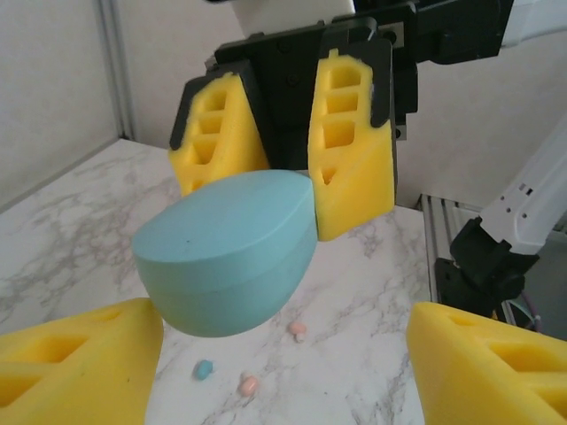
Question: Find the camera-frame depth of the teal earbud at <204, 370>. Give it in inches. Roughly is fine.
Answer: 15 in

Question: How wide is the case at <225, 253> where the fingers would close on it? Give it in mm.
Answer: 48 mm

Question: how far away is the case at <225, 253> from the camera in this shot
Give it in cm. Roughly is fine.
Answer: 7 cm

